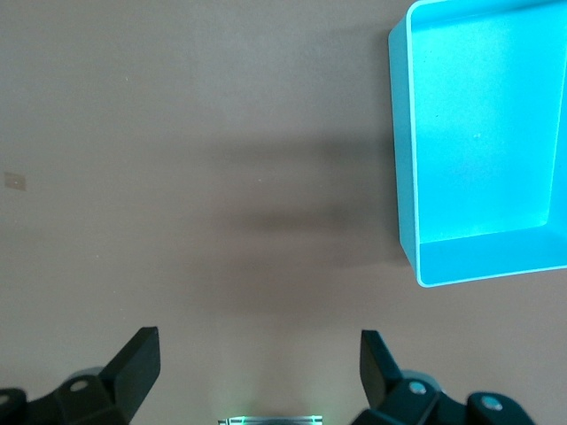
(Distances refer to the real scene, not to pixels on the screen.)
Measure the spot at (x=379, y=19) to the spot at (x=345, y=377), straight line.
569 mm.
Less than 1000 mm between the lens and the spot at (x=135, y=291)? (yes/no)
Yes.
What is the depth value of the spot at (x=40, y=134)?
472 mm.
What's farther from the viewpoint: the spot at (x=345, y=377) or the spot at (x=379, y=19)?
The spot at (x=345, y=377).
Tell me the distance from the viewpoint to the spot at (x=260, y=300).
559 mm.
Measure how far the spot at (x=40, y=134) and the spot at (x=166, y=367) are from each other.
427 mm.
